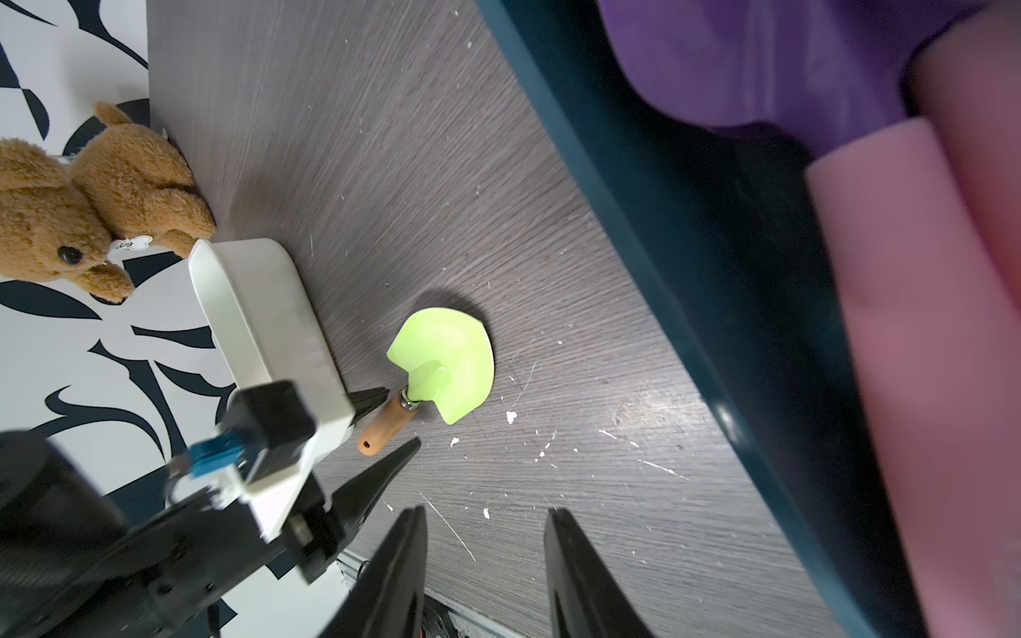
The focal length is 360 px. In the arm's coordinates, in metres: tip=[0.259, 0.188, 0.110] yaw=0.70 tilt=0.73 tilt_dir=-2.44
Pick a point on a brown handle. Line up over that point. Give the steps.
Brown handle: at (395, 415)
Where the gripper would land: (641, 364)
Offset right in the image ≈ -0.168 m
Offset up in the image ≈ -0.104 m
Image right, in the arm's axes = (cos(yaw), sin(yaw)) = (cos(0.70), sin(0.70)) = (0.765, 0.644)
Image up, in the arm's axes = (-sin(yaw), cos(yaw)) = (-0.644, 0.765)
Move = offset right × image right + offset up × image up = -0.168 × (0.765, 0.644) + (-0.104) × (-0.644, 0.765) = (-0.062, -0.188) m
New position = tip + move = (0.259, 0.188) + (-0.062, -0.188) = (0.197, 0.000) m
Distance to move = √((-0.062)² + (-0.188)²) = 0.198 m
Lined up before the move (within 0.02 m)? 0.198 ≥ 0.02, so no
